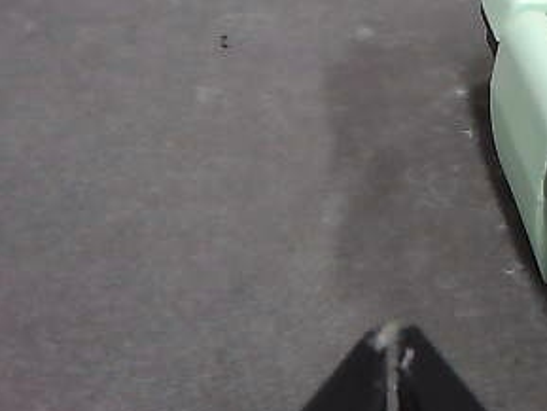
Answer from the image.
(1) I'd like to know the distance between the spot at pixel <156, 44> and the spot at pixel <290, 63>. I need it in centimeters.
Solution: 7 centimeters
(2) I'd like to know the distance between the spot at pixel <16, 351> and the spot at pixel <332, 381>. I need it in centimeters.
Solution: 21 centimeters
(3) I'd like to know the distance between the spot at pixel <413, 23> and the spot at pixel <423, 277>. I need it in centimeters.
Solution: 21 centimeters
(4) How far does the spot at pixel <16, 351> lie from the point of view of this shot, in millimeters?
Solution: 292 millimeters
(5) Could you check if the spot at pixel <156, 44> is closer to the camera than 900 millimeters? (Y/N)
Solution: Y
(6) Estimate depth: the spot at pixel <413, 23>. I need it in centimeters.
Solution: 48 centimeters
